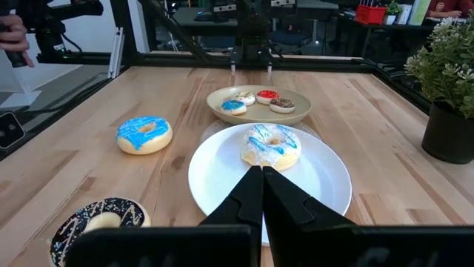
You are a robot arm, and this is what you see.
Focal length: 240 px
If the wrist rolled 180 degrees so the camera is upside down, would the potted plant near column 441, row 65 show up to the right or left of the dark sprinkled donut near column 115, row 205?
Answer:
left
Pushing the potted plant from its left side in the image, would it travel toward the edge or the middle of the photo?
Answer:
the edge
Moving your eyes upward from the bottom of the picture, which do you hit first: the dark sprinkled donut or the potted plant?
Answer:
the dark sprinkled donut
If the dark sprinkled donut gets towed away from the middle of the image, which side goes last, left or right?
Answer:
right
